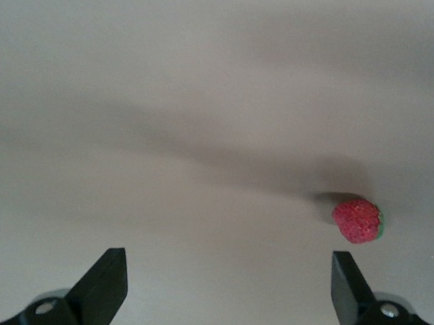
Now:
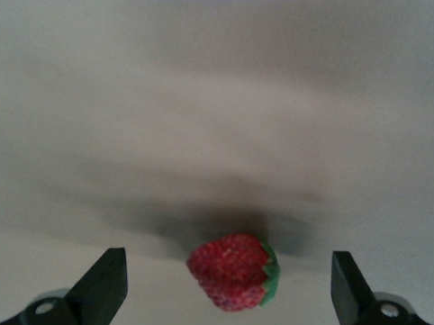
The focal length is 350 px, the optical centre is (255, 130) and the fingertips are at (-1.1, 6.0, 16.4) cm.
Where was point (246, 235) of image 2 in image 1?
[364, 199]
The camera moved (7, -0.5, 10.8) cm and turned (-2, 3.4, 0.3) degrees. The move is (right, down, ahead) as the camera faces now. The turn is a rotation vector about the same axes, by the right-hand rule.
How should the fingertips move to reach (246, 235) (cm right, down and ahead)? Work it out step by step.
Match in image 1: (364, 199)
Lens distortion: small
Without the rotation = (364, 199) rotated by (2, -3.4, -0.3) degrees = (341, 185)
Parallax in x = 341 - 246 = 95 px
Pixels from centre = 341 - 255 = 86 px
Depth = (focal length * move right - pixels from centre * move ahead) / parallax = (350 * 7 - 86 * 10.8) / 95 = (2450 - 928.8) / 95 = 1521.2 / 95 = 16.0 cm
Right of the camera = (x - centre x) * depth / focal length = (246 - 255) * 16.0 / 350 = -0.4 cm
Down from the camera = (y - centre y) * depth / focal length = (235 - 130) * 16.0 / 350 = 4.8 cm
Offset = (right, down, depth) - fingertips = (-0.4, 4.8, 16.0) - (-1.1, 6.0, 16.4) = (0.7, -1.2, -0.4) cm
Between the fingers? maybe
